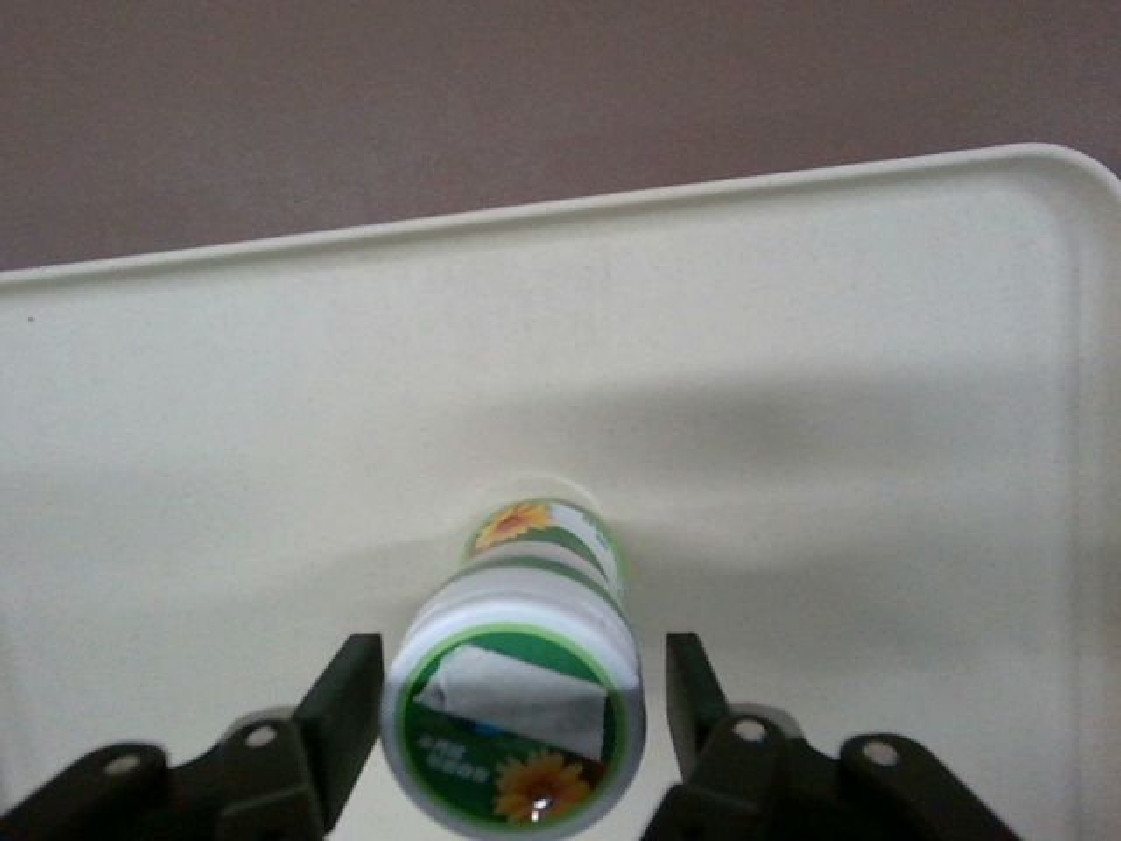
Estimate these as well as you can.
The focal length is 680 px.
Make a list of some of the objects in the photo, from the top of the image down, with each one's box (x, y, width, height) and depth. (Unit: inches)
- white plastic tray: [0, 145, 1121, 696]; 8.1 in
- white green plastic bottle: [380, 499, 265, 342]; 5.2 in

